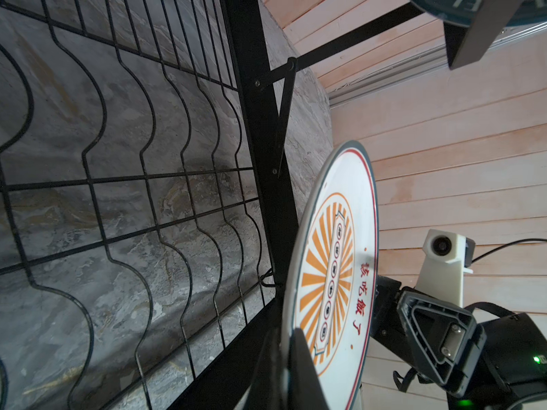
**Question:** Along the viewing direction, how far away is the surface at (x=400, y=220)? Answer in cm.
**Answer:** 61.5 centimetres.

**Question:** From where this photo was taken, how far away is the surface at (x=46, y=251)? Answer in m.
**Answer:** I'd say 0.149 metres.

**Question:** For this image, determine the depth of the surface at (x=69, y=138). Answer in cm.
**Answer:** 16.5 centimetres from the camera.

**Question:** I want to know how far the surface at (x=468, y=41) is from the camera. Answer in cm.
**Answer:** The camera is 12.5 centimetres from the surface at (x=468, y=41).

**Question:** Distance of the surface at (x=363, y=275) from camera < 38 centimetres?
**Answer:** Yep.

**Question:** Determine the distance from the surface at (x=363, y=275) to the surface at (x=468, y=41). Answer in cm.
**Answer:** Approximately 17.1 centimetres.

